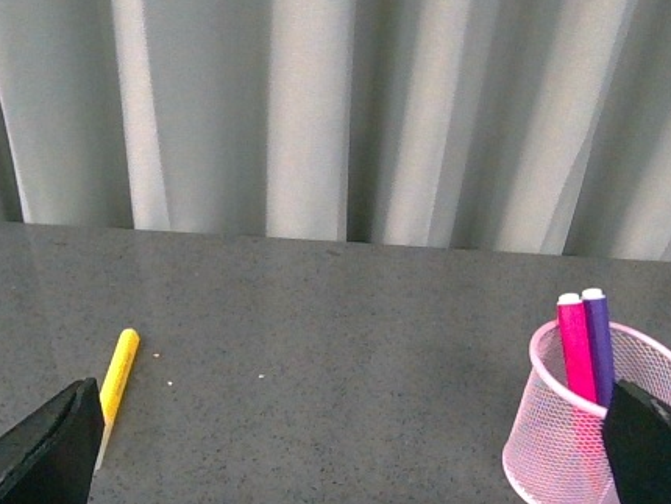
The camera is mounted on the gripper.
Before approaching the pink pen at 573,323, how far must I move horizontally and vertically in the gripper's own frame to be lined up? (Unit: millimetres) Aligning the claw with the pink pen at 573,323 in the tool frame takes 154 mm right and 132 mm down.
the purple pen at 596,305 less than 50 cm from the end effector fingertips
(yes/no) Yes
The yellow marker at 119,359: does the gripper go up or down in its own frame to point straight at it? Go down.
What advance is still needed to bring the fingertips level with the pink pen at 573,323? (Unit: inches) 8.5 in or so.
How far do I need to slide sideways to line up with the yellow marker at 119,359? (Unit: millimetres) Looks like 137 mm left.
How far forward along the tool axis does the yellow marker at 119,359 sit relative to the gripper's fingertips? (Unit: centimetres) That'd be 29.7 cm.
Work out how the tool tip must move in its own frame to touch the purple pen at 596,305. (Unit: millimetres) Move the gripper 167 mm right, 123 mm down and 220 mm forward.
